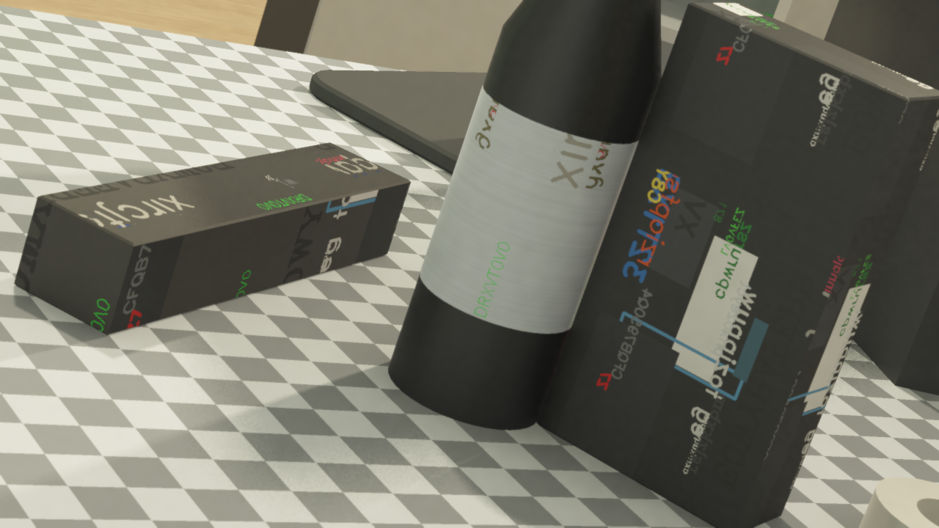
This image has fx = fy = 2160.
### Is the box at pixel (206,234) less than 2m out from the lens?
Yep.

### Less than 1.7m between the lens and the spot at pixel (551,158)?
Yep.

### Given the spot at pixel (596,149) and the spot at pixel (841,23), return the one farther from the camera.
The spot at pixel (841,23).

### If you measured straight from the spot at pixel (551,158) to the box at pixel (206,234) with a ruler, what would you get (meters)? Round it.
0.13m.

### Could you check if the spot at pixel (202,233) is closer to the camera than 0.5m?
Nope.

